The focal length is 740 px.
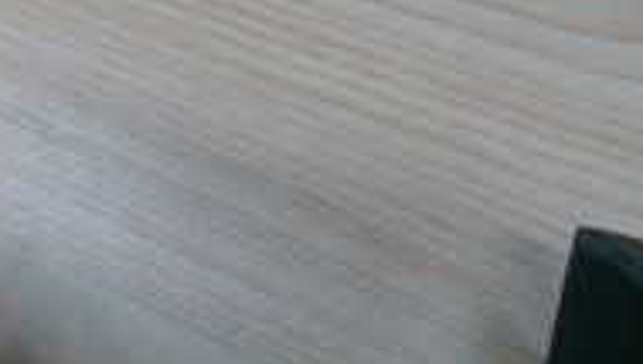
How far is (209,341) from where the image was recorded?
103mm

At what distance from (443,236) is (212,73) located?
0.156 feet

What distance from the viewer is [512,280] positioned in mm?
115

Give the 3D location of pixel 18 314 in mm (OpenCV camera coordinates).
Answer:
(-44, 19, 101)

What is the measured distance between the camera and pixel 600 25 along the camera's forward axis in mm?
145

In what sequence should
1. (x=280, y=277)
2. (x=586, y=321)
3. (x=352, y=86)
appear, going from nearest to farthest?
(x=586, y=321) → (x=280, y=277) → (x=352, y=86)

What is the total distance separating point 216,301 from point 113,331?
1.5 centimetres

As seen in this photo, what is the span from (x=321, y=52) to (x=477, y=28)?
29 millimetres

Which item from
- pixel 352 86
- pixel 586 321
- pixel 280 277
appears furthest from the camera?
pixel 352 86

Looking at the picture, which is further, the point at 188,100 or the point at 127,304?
the point at 188,100

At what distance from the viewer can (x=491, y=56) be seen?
0.138m

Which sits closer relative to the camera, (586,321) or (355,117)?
(586,321)

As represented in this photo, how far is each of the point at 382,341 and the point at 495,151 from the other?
1.54 inches

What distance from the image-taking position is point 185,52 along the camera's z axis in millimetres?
130

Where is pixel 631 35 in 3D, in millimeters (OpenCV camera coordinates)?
(54, -25, 144)

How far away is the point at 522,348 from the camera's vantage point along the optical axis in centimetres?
10.9

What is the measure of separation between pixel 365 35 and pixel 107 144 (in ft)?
0.165

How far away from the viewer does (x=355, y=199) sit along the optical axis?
119 mm

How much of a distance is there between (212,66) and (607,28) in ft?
0.233

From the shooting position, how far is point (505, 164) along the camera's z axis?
12.6cm

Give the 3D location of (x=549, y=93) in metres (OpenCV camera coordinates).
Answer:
(0.038, -0.015, 0.135)

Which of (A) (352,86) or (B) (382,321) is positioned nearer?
(B) (382,321)

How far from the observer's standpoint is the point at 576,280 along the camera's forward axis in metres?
0.091
